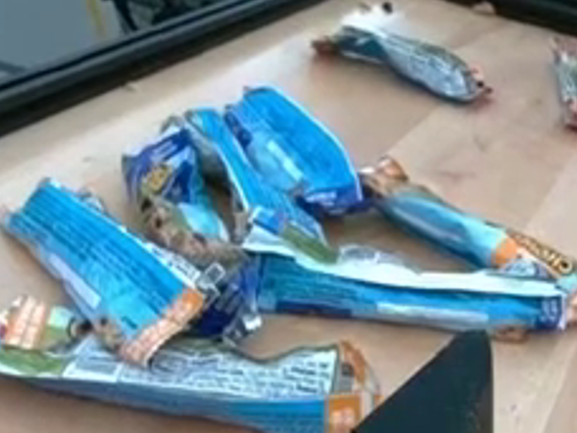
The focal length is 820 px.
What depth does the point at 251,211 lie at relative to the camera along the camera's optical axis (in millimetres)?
357

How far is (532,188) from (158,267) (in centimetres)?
22.2

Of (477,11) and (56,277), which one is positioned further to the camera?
(477,11)

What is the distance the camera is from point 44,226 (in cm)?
35.3

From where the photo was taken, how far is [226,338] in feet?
1.034

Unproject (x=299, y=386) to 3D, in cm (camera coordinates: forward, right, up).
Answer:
(27.0, 0.5, -5.4)

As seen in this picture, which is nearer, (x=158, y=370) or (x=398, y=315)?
(x=158, y=370)

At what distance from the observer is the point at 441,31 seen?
0.651m

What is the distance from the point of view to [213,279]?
31.2 cm

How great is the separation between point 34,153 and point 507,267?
239 mm

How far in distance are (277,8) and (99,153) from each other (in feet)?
0.800

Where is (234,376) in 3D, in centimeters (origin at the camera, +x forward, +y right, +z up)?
(27.9, -1.6, -5.2)

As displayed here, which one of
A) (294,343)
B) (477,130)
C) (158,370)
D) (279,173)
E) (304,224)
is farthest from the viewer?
(477,130)

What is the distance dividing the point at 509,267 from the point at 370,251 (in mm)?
60

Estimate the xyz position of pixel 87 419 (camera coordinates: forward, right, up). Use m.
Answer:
(0.288, -0.063, -0.066)

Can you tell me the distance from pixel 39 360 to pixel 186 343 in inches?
1.82

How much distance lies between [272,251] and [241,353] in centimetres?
4.7

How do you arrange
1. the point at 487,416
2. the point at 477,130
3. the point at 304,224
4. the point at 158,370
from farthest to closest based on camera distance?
the point at 477,130
the point at 304,224
the point at 158,370
the point at 487,416

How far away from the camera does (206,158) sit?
39.5 centimetres

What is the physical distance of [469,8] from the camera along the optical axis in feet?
2.310

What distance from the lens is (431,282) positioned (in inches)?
12.94

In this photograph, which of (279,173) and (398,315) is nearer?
(398,315)

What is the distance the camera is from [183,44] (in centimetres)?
55.4
